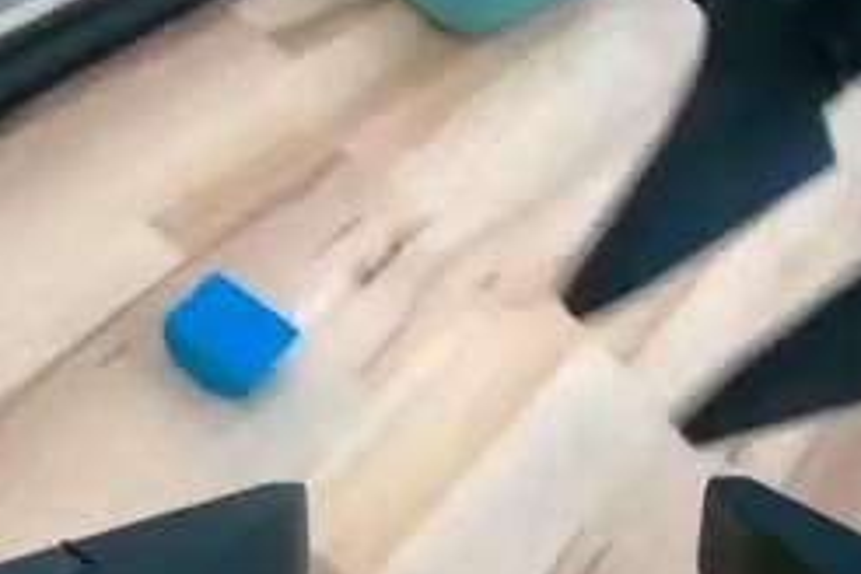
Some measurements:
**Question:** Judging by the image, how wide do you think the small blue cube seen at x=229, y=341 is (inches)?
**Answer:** It measures about 1.6 in.

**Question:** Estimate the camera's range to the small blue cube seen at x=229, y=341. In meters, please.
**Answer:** Depth: 0.392 m.

